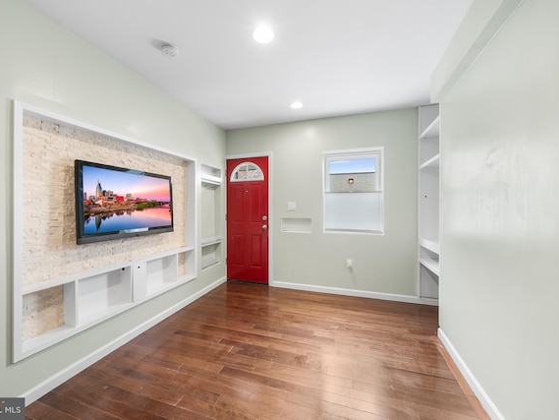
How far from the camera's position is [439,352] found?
7.03ft

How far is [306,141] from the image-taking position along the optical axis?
367 cm

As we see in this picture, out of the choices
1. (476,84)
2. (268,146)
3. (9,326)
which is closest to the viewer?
(9,326)

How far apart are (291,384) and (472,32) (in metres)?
2.69

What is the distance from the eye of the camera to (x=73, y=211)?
73.1 inches

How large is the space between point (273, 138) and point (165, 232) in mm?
2188

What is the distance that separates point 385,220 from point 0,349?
3845mm

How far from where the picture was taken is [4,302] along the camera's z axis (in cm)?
137

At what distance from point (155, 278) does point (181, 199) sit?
1.06 meters

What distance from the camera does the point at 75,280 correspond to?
1768 millimetres

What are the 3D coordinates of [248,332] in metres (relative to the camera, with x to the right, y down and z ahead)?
(-0.33, 1.26, 2.40)

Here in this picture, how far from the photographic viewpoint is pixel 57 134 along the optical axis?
175 cm

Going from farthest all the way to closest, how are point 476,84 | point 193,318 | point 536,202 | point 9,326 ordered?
1. point 193,318
2. point 476,84
3. point 9,326
4. point 536,202

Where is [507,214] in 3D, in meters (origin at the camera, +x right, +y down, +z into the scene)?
(1.28, 0.03, 1.37)

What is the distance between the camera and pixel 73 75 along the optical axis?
5.77ft

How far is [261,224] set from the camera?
3891 millimetres

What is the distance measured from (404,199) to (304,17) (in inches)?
101

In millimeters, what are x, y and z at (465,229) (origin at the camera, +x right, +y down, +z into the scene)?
(1432, 151, 1872)

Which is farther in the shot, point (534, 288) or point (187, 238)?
point (187, 238)

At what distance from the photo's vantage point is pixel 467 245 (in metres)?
1.84

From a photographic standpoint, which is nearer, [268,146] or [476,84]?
[476,84]

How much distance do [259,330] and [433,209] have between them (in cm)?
268

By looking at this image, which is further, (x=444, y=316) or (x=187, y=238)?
(x=187, y=238)
